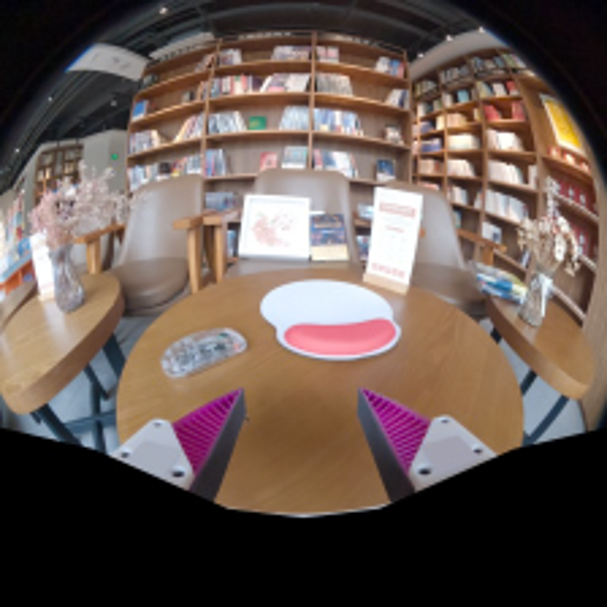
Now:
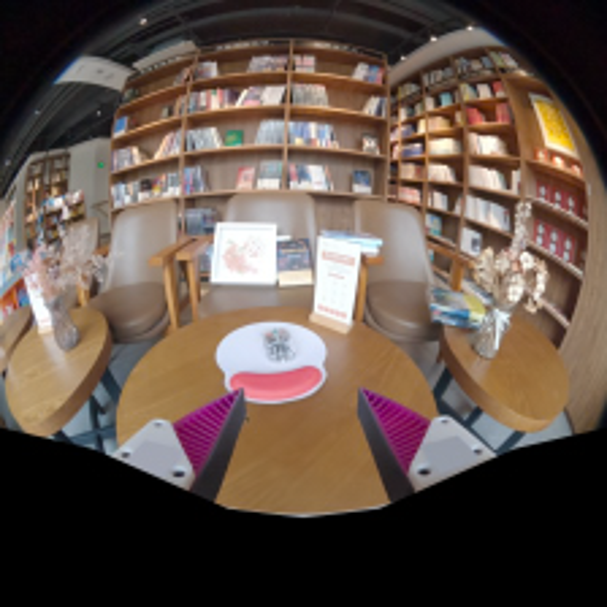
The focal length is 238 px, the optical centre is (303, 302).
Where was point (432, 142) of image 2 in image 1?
[451, 137]
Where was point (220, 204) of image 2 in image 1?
[242, 188]
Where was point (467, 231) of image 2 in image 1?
[488, 226]
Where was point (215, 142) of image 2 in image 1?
[238, 126]
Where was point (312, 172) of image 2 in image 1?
[337, 158]
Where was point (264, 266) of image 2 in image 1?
[296, 240]
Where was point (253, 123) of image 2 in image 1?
[277, 109]
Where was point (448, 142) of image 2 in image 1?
[467, 137]
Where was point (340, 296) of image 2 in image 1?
[398, 252]
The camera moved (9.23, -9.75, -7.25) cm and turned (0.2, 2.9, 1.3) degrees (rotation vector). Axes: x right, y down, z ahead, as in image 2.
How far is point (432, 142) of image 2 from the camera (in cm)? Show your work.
Same point in image 1: (451, 137)
Lens distortion: too large to triangulate
Estimated depth ≈ 216.9 cm
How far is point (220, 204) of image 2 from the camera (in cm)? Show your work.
Same point in image 1: (242, 188)
Lens distortion: too large to triangulate
Estimated depth ≈ 200.9 cm
